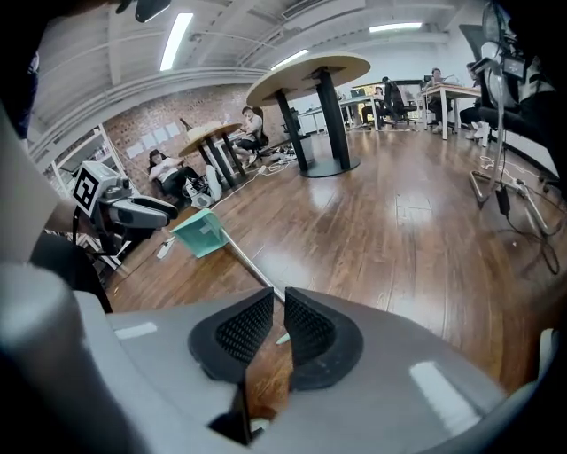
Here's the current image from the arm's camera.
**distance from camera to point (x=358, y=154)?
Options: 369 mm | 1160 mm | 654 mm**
1160 mm

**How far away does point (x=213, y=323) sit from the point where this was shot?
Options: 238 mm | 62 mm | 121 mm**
62 mm

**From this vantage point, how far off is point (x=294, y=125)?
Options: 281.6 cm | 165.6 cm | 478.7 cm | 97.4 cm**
97.4 cm

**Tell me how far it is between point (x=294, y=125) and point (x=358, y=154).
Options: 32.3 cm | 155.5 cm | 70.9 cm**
70.9 cm

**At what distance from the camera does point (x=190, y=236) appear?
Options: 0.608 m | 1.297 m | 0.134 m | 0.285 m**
0.608 m

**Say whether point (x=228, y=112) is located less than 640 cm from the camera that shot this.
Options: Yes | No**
Yes

